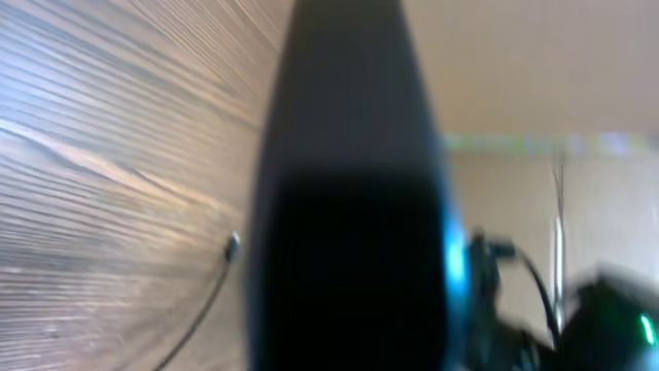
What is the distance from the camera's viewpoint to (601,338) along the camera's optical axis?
0.739 ft

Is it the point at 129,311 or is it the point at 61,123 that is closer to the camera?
the point at 61,123

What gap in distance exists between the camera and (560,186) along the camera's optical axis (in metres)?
0.898

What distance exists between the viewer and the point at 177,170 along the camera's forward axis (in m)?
0.306

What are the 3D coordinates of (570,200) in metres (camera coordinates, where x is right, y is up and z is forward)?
(0.639, -0.037, 0.881)

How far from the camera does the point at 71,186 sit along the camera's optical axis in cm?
22.7

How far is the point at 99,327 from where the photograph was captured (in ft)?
0.814

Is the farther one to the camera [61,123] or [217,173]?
[217,173]

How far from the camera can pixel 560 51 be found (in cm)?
57.6

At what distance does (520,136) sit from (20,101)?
40.13 inches

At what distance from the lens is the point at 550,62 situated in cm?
60.9

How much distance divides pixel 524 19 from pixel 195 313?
0.621 m

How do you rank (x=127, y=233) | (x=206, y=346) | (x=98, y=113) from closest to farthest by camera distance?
(x=98, y=113) → (x=127, y=233) → (x=206, y=346)

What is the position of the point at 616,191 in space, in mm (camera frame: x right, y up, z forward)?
(731, -12, 847)

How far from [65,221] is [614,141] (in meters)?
1.120

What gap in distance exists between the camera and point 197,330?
13.23 inches

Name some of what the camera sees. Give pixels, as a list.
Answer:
- phone (350, 206)

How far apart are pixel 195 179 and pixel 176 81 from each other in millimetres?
92
